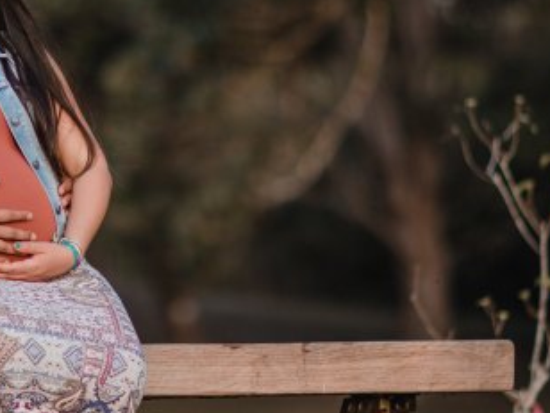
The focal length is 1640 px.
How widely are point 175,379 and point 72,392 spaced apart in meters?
0.49

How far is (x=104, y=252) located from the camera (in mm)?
27424

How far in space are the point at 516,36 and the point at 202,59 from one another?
11969 mm

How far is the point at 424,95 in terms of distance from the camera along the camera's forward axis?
77.9 ft

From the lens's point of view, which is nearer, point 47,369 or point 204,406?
point 47,369

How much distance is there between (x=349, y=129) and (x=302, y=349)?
88.9 ft

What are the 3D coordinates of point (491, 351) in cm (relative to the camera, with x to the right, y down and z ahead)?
(63, 42, 490)

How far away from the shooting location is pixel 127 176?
2438cm

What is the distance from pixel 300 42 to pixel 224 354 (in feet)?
51.5

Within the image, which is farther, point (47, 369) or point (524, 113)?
point (524, 113)

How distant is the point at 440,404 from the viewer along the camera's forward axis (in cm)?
2360

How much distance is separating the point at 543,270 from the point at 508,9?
18.6 meters

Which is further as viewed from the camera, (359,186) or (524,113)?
(359,186)

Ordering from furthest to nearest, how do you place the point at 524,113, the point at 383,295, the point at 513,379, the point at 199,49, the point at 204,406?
the point at 383,295
the point at 204,406
the point at 199,49
the point at 524,113
the point at 513,379

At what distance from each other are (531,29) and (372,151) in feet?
21.2

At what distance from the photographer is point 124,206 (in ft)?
80.8

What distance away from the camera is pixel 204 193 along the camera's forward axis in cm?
2464

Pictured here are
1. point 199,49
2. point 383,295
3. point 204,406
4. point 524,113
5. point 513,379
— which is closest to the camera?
point 513,379

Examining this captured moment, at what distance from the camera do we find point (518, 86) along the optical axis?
106 ft

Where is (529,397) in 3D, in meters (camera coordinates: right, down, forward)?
(0.99, 0.74, 6.53)

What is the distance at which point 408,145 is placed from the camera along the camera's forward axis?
23.7 metres

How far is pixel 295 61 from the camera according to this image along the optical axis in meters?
21.8

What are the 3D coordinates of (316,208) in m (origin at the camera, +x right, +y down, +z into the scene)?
(1.04, 0.04, 41.07)
